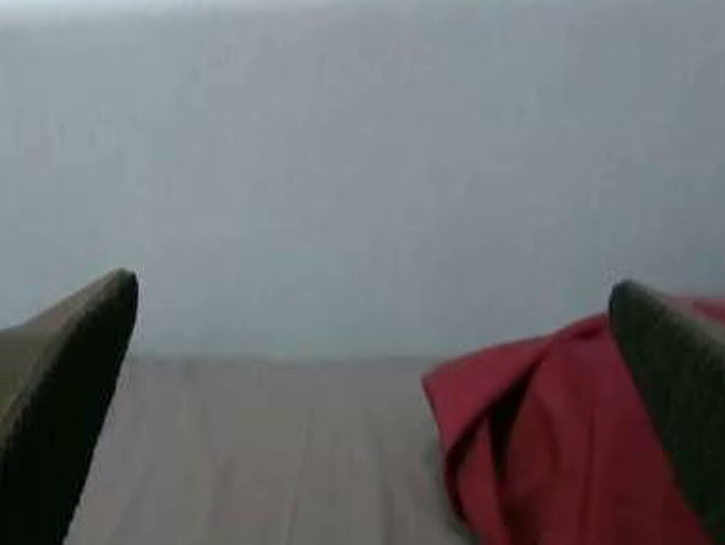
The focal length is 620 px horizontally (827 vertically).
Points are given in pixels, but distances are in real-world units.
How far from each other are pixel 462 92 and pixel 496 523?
0.435 meters

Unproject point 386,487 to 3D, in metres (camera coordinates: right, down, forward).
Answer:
(0.018, 0.130, 0.497)

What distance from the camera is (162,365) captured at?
2.328 feet

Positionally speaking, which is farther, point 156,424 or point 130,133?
point 130,133

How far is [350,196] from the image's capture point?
0.764m

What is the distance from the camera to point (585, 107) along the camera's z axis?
2.447 ft

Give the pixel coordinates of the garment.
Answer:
(577, 487)

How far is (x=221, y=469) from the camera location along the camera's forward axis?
0.514 metres

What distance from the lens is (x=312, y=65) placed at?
0.743m

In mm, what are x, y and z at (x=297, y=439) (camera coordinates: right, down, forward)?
(-61, 115, 558)

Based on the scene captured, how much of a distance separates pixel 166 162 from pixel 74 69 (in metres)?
0.140

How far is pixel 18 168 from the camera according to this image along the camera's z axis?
76.4cm

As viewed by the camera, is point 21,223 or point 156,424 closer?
point 156,424

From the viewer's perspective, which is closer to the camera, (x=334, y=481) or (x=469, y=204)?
(x=334, y=481)

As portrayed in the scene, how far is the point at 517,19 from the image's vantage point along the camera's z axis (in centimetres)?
73.3

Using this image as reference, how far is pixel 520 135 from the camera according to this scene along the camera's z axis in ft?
2.464

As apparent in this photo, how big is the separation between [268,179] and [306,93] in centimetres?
9.1

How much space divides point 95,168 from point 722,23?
75.4 centimetres
